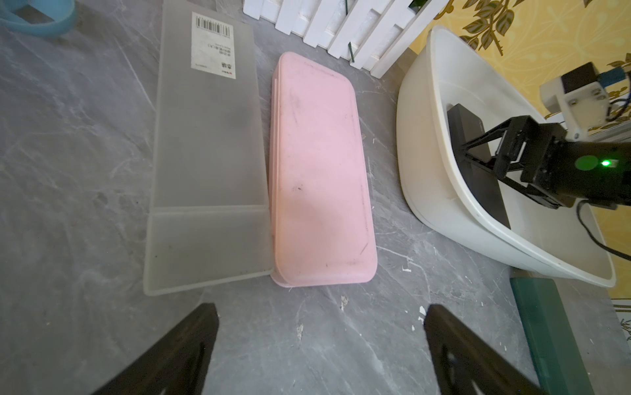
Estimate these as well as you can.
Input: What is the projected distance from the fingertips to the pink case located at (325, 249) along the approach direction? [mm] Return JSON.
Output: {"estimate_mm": 66}
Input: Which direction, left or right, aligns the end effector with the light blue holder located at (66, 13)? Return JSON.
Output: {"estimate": "left"}
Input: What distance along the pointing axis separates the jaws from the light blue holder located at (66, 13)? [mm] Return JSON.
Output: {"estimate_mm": 98}
